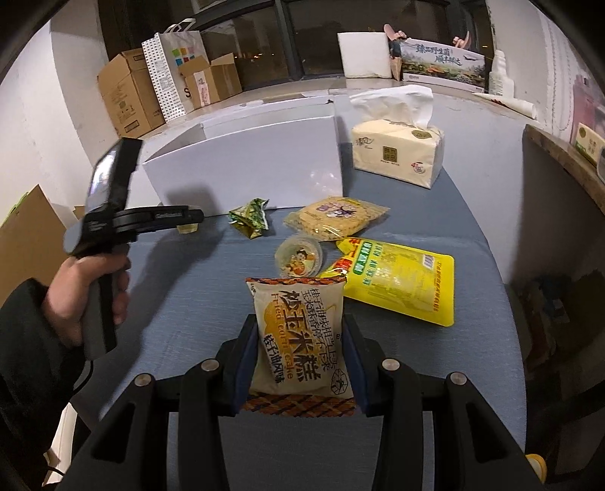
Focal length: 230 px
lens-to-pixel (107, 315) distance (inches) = 7
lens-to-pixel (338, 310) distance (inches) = 5
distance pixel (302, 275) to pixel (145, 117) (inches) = 35
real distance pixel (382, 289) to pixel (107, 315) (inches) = 10
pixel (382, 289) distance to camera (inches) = 7
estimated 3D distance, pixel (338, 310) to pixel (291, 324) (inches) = 1
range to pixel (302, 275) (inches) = 9
